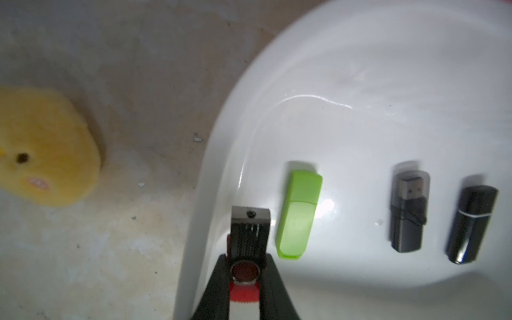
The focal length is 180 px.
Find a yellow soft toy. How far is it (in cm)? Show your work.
Pixel: (48, 149)
Endpoints: (50, 90), (50, 206)
Size in the image = 206 − 90 = 116 px
Real size ≈ 5.4 cm
Depth = focal length × real size / size in the image = 180 × 5.4 / 116 = 8.4 cm
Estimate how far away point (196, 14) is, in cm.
9.1
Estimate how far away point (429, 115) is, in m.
0.104
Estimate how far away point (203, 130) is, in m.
0.106
